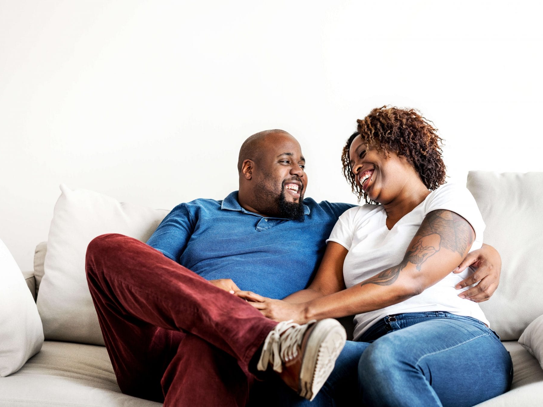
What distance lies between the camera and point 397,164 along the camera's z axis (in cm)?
159

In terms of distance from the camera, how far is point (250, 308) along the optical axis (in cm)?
103

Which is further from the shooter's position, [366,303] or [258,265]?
[258,265]

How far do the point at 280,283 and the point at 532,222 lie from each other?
36.0 inches

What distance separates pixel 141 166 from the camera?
94.6 inches

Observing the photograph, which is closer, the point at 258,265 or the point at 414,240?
the point at 414,240

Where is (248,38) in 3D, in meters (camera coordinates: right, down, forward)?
(-0.12, -0.85, 2.39)

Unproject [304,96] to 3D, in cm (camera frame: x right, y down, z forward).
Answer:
(17, -54, 235)

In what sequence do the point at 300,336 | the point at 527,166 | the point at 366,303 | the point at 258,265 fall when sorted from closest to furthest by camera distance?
the point at 300,336 → the point at 366,303 → the point at 258,265 → the point at 527,166

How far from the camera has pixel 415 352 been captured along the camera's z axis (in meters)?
1.04

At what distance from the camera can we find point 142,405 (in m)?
1.20

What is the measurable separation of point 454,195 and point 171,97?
1576 millimetres

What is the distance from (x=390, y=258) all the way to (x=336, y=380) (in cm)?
45

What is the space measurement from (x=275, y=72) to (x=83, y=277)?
4.39ft

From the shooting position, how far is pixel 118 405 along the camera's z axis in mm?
1182

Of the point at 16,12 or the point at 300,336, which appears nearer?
the point at 300,336

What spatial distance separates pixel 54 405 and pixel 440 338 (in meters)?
0.97

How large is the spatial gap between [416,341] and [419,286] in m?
0.19

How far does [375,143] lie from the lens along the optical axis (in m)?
1.62

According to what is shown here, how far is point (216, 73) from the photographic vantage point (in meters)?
2.39

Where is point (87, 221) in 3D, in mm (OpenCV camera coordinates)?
(-747, 73, 1886)

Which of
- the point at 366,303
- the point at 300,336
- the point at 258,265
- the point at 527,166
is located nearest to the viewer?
the point at 300,336

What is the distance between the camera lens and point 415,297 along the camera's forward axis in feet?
4.34
